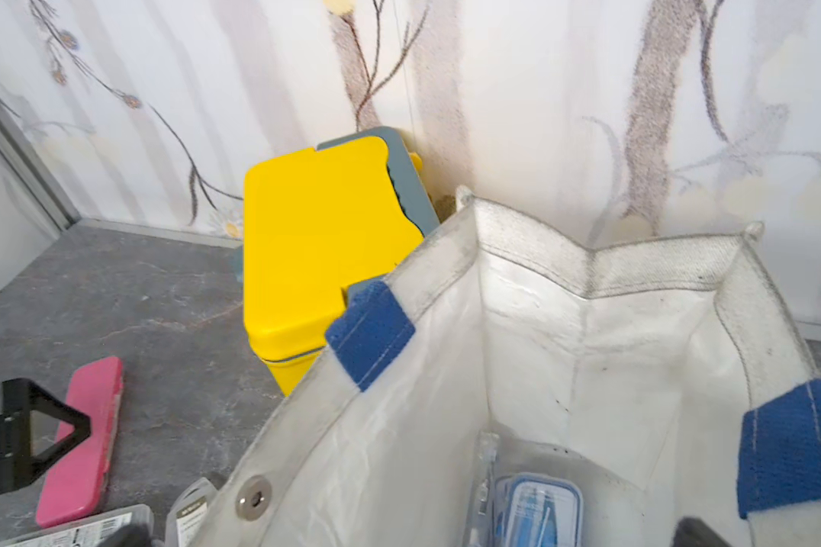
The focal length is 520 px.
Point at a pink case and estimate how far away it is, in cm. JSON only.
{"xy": [77, 476], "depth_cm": 46.1}
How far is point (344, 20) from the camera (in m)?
0.449
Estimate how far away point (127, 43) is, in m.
0.560
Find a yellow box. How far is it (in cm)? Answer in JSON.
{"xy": [331, 231], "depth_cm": 42.2}
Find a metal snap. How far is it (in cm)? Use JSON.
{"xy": [255, 492], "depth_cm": 19.3}
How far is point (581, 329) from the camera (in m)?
0.257
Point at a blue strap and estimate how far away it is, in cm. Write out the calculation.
Pixel: (794, 451)
Edges: (779, 396), (797, 502)
Span in the image = sqrt((797 - 779)^2 + (502 - 396)^2) = 108 px
True span: about 3.4 cm
Distance from the camera = focal length * true span / span in the image = 520 * 3.4 / 108 = 16.4 cm
